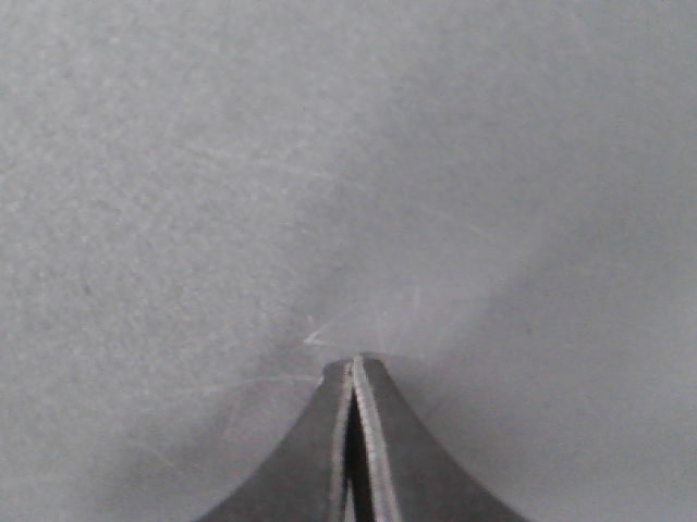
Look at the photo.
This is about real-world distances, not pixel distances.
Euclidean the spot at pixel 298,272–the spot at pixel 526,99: 0.06 m.
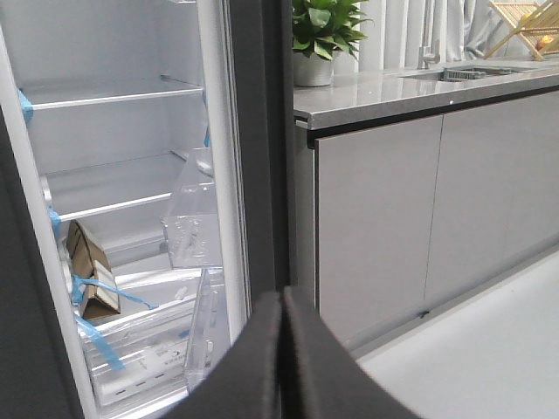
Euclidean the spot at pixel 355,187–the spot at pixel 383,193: 0.12 m.
